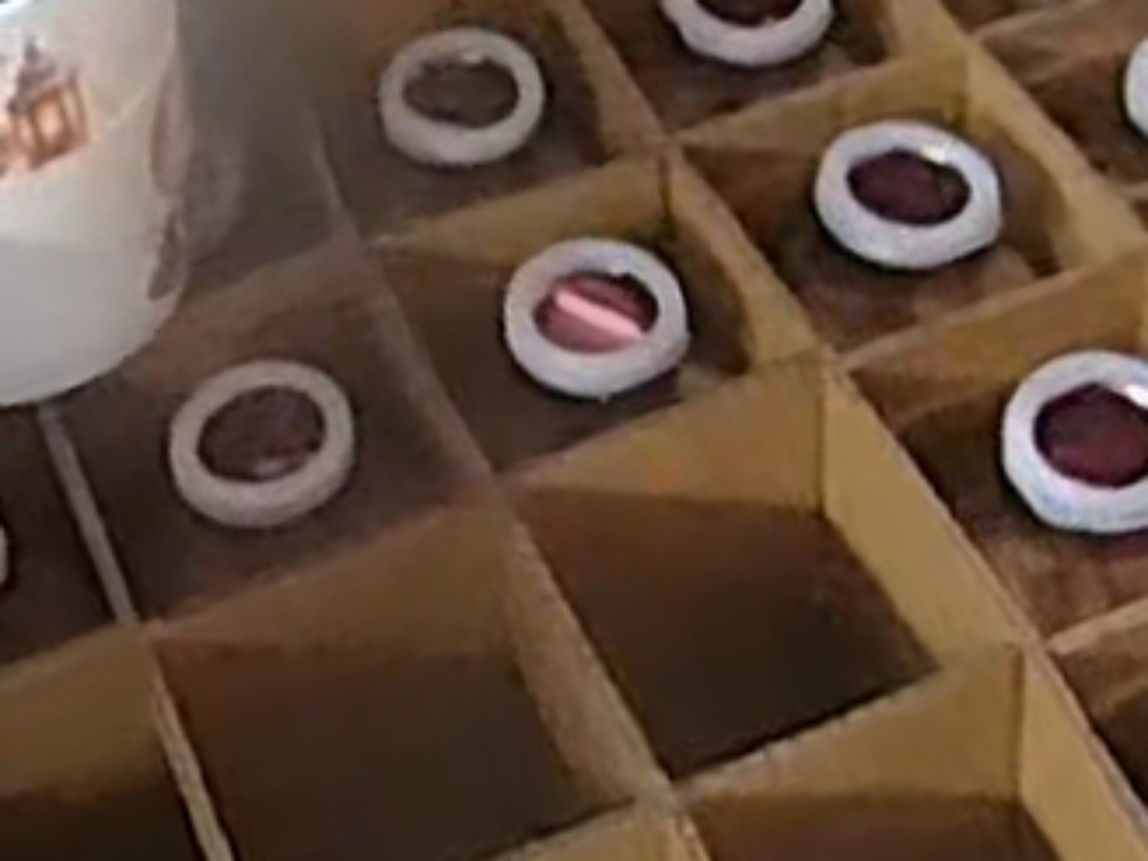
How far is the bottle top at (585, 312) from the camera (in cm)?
79.1
